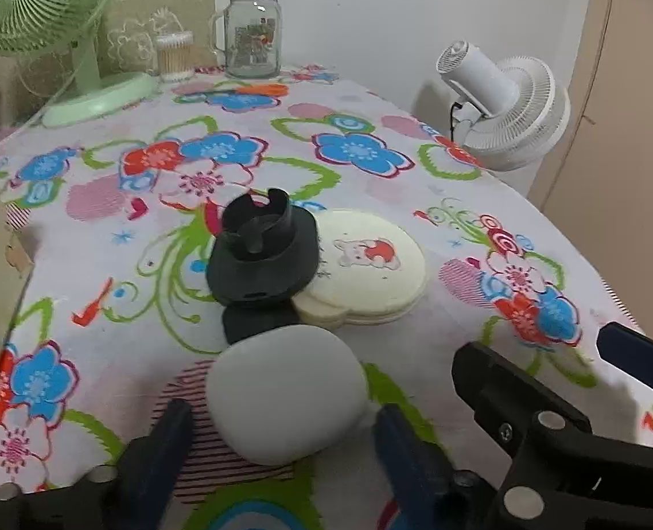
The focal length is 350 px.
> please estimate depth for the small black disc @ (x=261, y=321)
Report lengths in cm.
14.1 centimeters
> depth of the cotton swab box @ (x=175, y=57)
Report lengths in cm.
41.8 centimeters
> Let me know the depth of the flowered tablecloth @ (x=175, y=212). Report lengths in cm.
19.8 centimeters
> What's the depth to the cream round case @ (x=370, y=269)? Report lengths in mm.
166 millimeters
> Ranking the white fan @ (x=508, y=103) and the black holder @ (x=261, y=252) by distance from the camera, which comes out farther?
The white fan
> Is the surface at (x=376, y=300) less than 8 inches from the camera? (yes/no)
Yes
